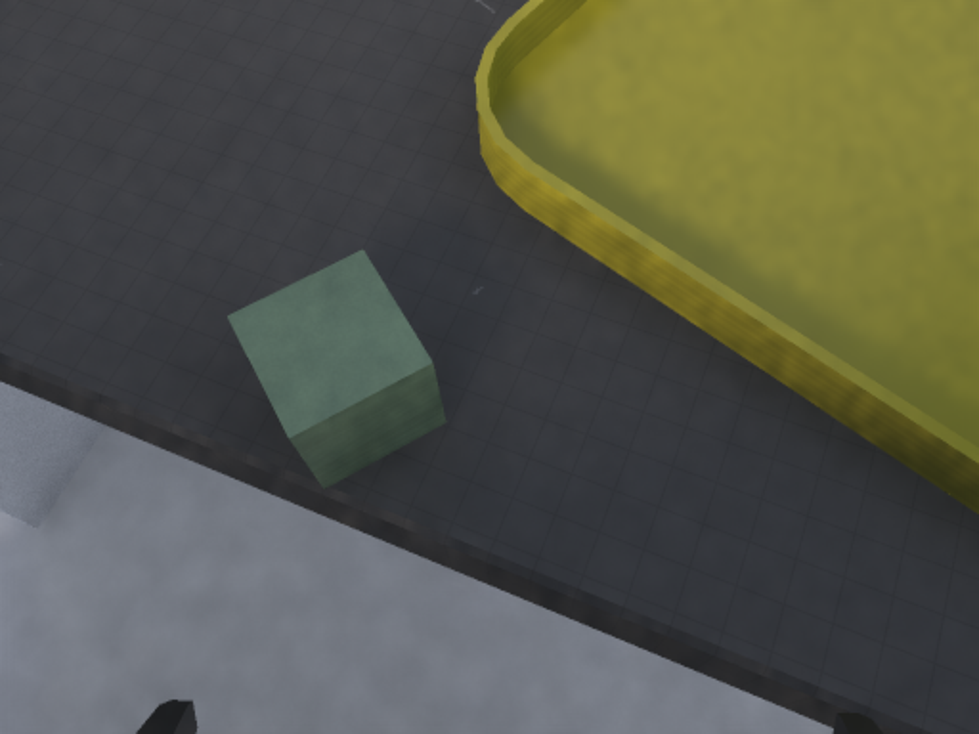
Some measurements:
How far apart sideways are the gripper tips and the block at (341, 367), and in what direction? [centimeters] 3.7 cm left.
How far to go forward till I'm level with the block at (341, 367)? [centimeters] About 6.6 cm.
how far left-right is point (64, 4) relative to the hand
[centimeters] 14.9 cm left.
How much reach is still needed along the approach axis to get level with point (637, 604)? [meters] About 0.056 m.
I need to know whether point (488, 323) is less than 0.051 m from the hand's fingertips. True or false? False.
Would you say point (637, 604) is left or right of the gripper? Right.
